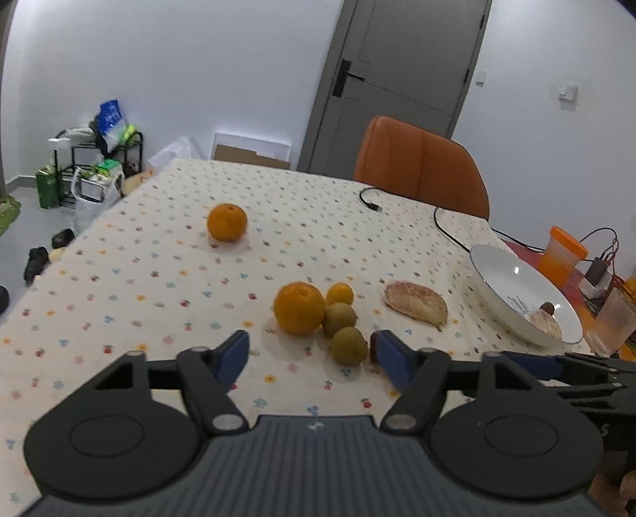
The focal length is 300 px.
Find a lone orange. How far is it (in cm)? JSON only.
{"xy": [227, 222], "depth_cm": 28.2}
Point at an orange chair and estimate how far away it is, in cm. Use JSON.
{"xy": [421, 167], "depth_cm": 73.4}
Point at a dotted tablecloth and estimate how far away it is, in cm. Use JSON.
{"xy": [159, 278], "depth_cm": 22.6}
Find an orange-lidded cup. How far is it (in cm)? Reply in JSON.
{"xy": [563, 255], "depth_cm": 43.4}
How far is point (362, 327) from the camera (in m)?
0.245
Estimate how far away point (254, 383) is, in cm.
17.5
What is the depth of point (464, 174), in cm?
74.6
